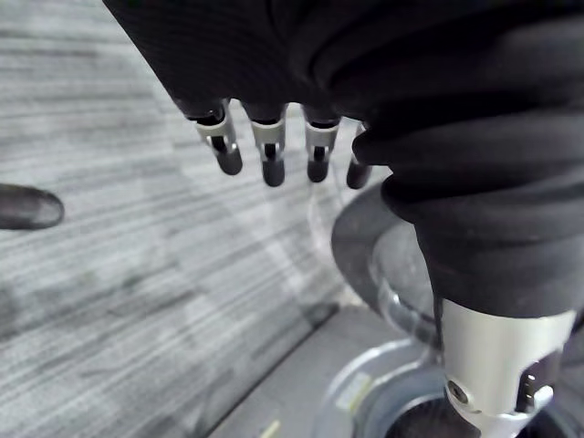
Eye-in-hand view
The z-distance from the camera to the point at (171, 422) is 21.8 in.
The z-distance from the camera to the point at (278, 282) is 29.7 in.
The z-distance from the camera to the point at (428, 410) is 20.6 in.
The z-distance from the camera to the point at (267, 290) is 28.7 in.
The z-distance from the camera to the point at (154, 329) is 21.4 in.
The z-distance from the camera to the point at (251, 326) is 27.2 in.
